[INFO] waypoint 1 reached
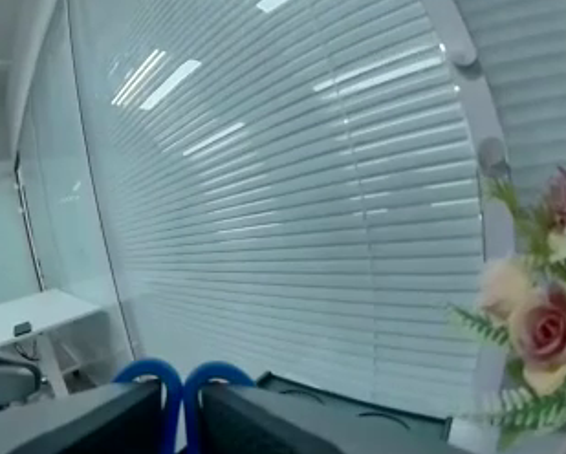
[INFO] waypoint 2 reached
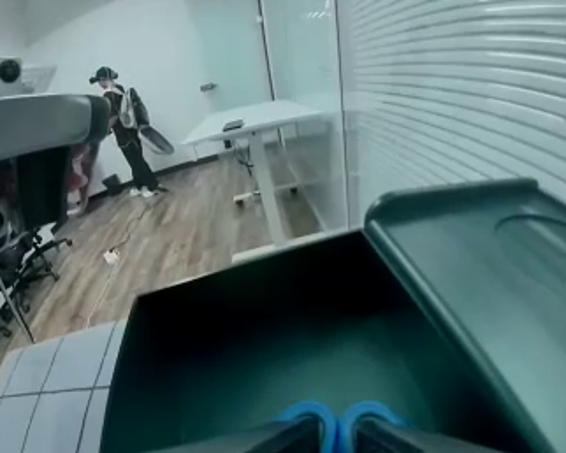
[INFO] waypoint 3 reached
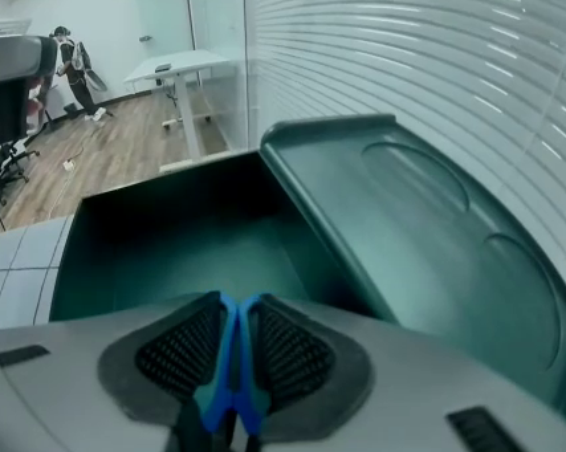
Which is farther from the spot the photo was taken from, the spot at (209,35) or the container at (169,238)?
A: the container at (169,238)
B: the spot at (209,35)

B

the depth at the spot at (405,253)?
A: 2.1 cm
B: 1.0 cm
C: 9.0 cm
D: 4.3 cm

C

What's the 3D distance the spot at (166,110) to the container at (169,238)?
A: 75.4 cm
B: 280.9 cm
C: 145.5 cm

B

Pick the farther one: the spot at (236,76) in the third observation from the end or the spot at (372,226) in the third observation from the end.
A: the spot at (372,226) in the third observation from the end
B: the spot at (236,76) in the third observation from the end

B

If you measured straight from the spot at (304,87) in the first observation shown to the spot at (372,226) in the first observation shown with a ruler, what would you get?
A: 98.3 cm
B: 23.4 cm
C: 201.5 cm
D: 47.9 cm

B

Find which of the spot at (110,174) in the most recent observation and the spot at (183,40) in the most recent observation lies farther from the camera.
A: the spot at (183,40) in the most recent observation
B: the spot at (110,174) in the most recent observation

A

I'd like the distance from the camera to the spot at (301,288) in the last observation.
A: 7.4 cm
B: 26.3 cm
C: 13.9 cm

C

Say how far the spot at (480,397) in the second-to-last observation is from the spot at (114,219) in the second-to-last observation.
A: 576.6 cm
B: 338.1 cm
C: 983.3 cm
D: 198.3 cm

B

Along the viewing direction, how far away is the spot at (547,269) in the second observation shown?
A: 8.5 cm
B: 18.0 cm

A

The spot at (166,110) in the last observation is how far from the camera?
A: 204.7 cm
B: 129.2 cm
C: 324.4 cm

A

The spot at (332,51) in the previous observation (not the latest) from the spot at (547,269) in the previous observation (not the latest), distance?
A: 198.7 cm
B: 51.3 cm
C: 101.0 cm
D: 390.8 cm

C

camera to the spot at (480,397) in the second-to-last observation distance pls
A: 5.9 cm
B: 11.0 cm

A

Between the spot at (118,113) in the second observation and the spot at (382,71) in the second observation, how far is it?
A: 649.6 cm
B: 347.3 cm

B

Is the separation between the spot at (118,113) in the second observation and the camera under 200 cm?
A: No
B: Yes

A

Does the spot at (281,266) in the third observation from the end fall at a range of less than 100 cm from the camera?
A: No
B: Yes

B

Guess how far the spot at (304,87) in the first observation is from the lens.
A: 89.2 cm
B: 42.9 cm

B

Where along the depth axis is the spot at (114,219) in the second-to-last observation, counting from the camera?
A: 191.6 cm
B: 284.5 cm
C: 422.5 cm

B

